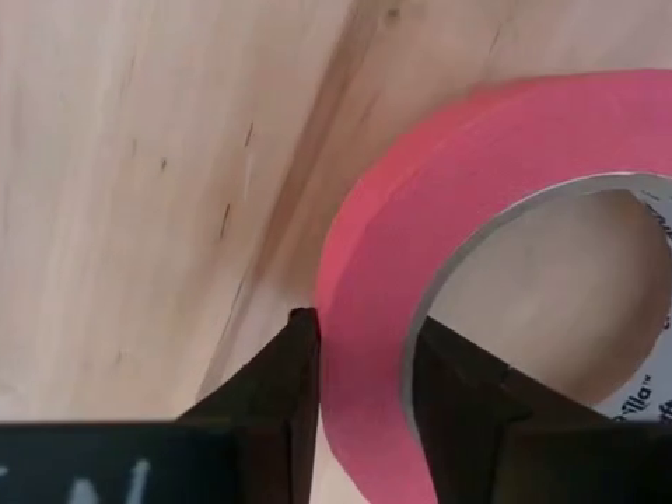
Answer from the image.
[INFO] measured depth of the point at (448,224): 82 millimeters
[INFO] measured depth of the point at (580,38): 105 millimeters
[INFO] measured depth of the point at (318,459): 134 millimeters
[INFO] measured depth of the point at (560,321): 129 millimeters
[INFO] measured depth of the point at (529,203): 83 millimeters
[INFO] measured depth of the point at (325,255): 105 millimeters
